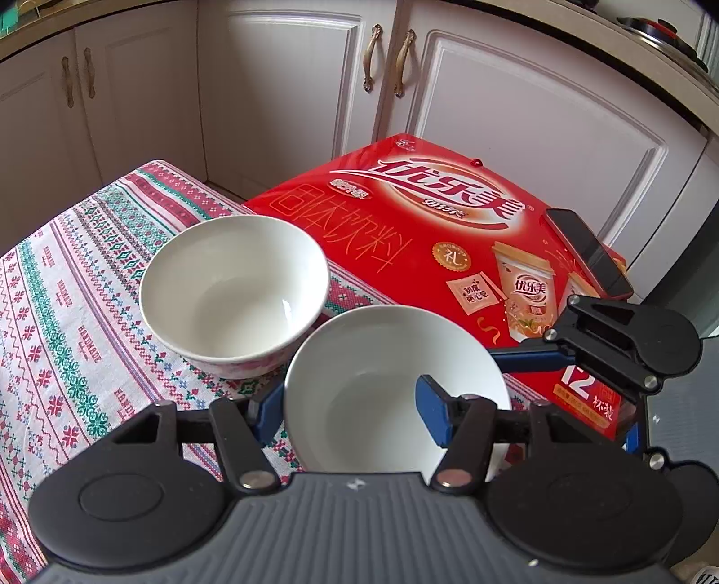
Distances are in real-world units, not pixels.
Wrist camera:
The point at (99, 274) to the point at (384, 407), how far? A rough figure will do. 0.25 m.
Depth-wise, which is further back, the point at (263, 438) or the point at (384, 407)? The point at (384, 407).
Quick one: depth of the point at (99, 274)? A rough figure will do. 0.23 m.
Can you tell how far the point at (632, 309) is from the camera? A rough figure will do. 0.14 m.
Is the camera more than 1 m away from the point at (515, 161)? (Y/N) N.
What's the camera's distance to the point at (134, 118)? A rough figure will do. 0.68 m.
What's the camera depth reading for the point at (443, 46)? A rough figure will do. 0.45 m.
